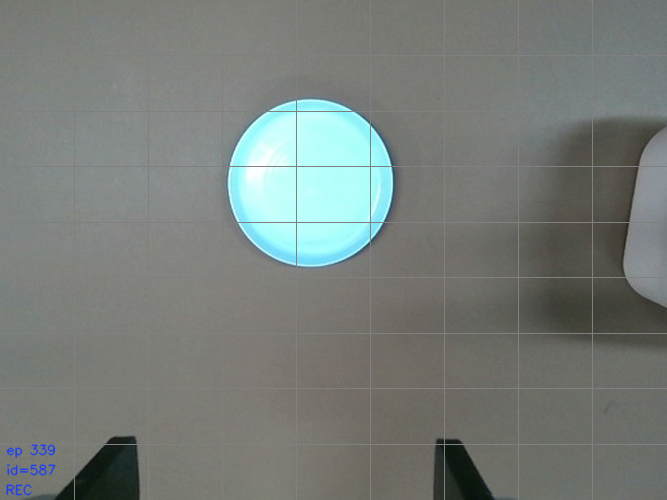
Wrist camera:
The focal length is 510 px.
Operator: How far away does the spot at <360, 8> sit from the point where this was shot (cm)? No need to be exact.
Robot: 56 cm
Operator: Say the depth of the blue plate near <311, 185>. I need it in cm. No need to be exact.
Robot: 58 cm
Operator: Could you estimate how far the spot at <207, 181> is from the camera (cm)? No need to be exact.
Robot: 59 cm
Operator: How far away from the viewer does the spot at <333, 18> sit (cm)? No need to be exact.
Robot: 57 cm
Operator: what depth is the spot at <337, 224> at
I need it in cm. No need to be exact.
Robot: 59 cm
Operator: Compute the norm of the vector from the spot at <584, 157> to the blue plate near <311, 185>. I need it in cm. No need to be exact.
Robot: 31 cm
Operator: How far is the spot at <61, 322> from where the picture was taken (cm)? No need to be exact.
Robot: 61 cm
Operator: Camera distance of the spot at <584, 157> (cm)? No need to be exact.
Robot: 58 cm
